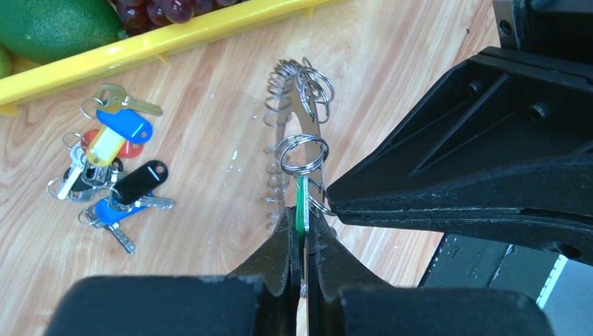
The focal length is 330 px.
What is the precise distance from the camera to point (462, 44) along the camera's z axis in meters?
0.305

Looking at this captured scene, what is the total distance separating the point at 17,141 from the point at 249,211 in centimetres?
20.0

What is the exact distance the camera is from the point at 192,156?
29.0cm

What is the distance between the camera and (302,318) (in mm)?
98

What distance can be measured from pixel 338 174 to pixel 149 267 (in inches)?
7.36

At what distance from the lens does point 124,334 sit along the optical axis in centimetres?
3.1

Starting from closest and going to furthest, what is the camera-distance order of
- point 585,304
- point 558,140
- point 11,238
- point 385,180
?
point 558,140
point 385,180
point 11,238
point 585,304

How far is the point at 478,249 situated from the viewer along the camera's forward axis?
0.313m

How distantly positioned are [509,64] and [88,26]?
0.252 metres

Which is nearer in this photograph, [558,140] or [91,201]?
[558,140]

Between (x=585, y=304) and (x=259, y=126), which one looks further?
(x=585, y=304)

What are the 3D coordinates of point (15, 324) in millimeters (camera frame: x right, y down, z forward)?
(-241, 135, 285)

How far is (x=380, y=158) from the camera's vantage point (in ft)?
0.447

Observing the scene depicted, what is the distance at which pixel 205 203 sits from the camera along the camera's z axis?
293mm

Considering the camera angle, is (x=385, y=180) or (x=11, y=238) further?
(x=11, y=238)

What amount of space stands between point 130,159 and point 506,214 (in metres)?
0.279

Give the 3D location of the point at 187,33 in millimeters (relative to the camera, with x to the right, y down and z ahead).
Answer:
(-73, -90, 224)

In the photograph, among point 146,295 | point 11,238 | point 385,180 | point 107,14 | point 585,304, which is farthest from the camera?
point 585,304

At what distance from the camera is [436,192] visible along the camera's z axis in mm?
104

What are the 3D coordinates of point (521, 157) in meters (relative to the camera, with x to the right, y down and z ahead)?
(0.069, -0.003, 0.098)

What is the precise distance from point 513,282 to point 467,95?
27.6cm

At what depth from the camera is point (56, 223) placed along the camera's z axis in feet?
0.931
